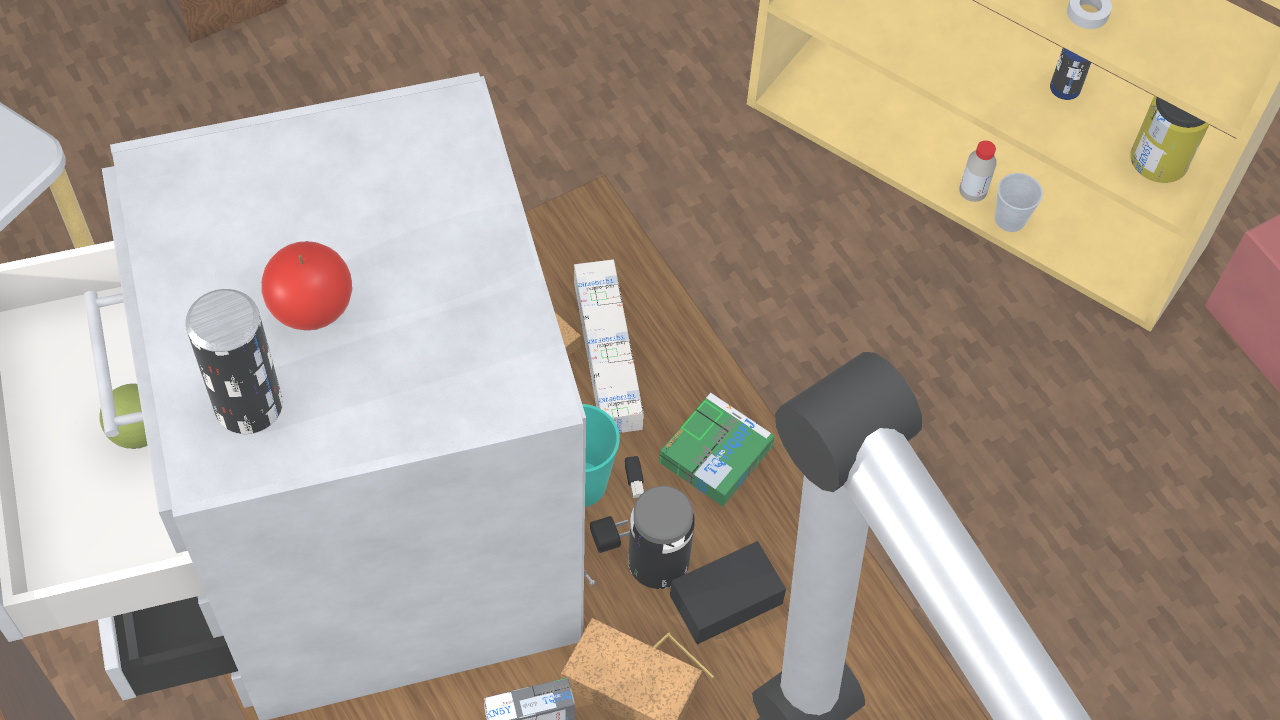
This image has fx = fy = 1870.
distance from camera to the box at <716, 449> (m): 1.94
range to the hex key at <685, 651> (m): 1.85
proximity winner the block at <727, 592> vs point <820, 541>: point <820, 541>
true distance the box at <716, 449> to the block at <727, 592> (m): 0.17
